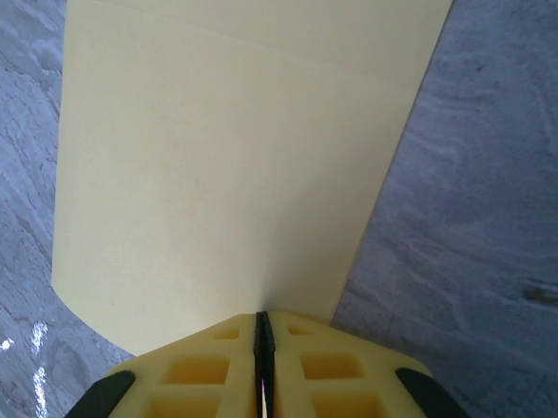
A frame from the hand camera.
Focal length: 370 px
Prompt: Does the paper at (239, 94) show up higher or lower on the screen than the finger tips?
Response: higher

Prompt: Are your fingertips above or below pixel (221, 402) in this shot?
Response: above

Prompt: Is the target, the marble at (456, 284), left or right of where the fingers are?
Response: right

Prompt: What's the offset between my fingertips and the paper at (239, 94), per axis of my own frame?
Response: left 6 millimeters; up 56 millimeters; forward 14 millimeters

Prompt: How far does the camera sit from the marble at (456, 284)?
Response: approx. 68 millimeters

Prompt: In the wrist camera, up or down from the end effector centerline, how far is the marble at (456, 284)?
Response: up 27 millimeters

